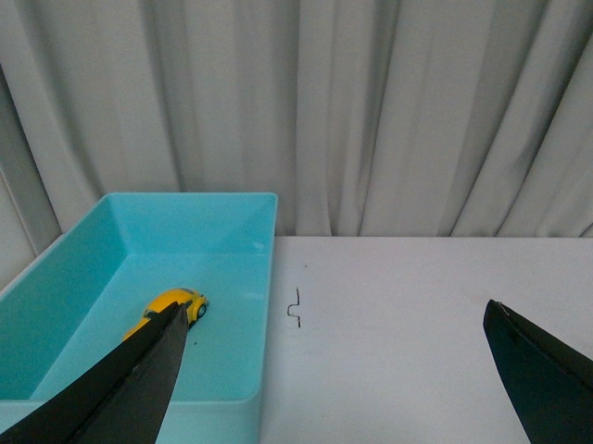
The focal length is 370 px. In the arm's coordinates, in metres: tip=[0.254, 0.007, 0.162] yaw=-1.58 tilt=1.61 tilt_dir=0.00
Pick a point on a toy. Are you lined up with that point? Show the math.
Toy: at (196, 304)
Going straight down, the gripper lands: below the picture
Gap right in the picture: about -0.121 m
Gap up in the picture: about 0.262 m
Picture right, in the arm's axes = (cos(yaw), sin(yaw)) = (cos(-1.58), sin(-1.58)) = (-0.009, -1.000)
Picture up, in the arm's axes = (-sin(yaw), cos(yaw)) = (1.000, -0.009)
Move = gap right * picture right + gap up * picture up = -0.121 * (-0.009, -1.000) + 0.262 * (1.000, -0.009) = (0.263, 0.119) m
New position = tip + move = (0.254, 0.007) + (0.263, 0.119) = (0.517, 0.126) m
Length of the move = sqrt(0.263^2 + 0.119^2) = 0.289 m
Lined up (within 0.02 m)? 0.289 >= 0.02, so no
